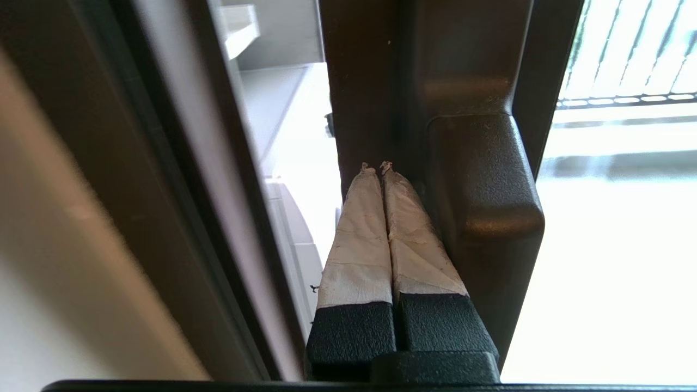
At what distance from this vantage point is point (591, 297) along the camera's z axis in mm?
1268

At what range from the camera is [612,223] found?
1.516 metres

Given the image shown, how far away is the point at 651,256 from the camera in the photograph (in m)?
1.374

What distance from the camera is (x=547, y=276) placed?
134.8 centimetres

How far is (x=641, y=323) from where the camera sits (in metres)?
1.183

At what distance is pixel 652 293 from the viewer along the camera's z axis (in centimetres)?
126.0

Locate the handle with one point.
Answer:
(482, 207)

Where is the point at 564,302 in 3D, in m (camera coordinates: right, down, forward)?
(0.774, 0.368, 1.262)

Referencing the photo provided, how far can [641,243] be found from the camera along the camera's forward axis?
4.672 ft

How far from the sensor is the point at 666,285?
1.279 metres

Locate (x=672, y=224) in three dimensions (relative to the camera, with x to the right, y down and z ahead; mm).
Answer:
(1370, 98, 1480)
